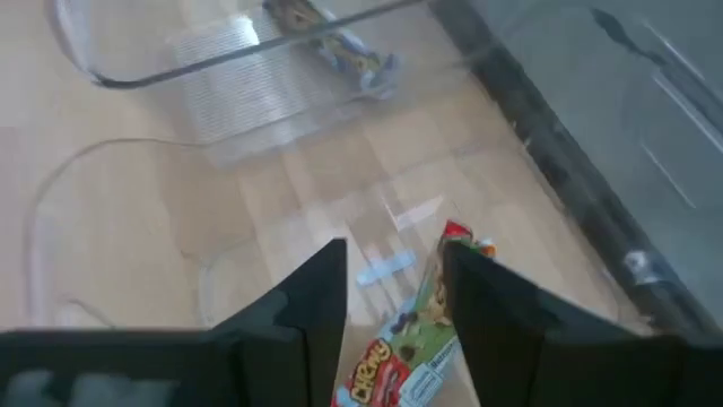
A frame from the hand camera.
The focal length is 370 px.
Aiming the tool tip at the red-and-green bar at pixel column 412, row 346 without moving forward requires 1 in right and 3 in down.
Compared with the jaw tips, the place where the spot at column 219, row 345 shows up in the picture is lower.
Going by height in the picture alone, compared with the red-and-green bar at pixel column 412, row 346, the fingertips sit higher.
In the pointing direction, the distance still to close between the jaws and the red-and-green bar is 2 in.
